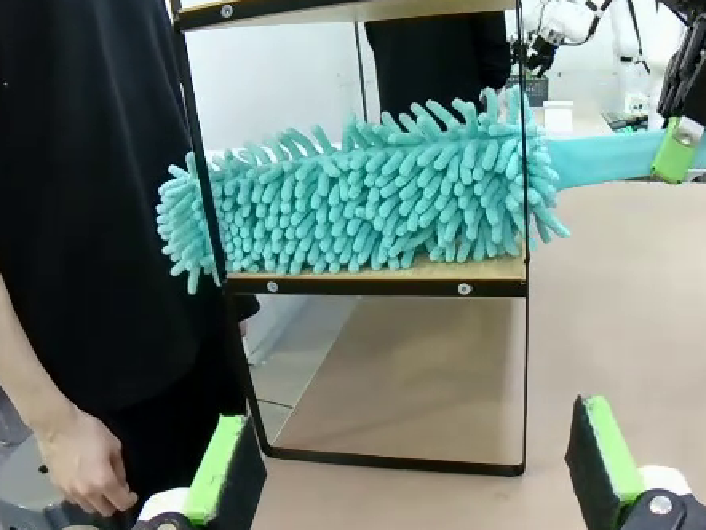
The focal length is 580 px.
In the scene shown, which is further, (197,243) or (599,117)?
(599,117)

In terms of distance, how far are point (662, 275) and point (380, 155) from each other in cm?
49.7

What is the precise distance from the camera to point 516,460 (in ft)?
1.343

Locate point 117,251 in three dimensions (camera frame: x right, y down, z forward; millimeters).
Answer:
(-232, -13, 535)

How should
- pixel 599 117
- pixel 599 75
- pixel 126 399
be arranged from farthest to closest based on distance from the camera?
pixel 599 75
pixel 599 117
pixel 126 399

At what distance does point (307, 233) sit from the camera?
363mm

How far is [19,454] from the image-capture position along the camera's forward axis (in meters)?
1.162

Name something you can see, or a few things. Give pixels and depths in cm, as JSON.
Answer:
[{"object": "person", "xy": [19, 94], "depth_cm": 43.4}, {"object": "shelf", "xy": [369, 283], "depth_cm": 36.2}, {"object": "teal duster", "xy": [369, 197], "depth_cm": 33.5}]

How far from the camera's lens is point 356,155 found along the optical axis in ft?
1.118

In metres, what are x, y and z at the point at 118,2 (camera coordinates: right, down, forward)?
(-0.254, -0.281, 0.541)

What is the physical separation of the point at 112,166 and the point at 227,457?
469 millimetres

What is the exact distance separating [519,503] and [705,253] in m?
0.529

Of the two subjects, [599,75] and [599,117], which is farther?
[599,75]

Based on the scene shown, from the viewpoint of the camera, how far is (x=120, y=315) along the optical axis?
0.543 meters

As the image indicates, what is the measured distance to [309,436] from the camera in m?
0.473

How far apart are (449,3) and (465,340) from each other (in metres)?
0.359

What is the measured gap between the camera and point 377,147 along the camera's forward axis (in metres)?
0.342

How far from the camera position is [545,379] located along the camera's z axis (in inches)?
19.63
